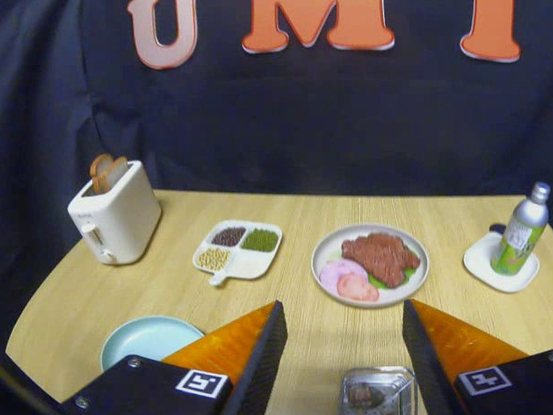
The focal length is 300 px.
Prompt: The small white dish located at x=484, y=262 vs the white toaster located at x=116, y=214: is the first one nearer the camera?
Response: yes

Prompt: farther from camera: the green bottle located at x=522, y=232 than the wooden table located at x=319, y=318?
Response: no

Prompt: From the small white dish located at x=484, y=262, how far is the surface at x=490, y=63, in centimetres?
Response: 47.4

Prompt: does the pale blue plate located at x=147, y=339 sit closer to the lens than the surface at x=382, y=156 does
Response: yes

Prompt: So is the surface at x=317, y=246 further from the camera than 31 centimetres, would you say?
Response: yes

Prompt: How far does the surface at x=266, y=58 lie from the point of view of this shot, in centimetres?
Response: 61.4

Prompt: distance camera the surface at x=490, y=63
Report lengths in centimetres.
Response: 42.8

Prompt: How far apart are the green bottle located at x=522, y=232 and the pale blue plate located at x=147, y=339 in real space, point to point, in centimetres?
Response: 60.8

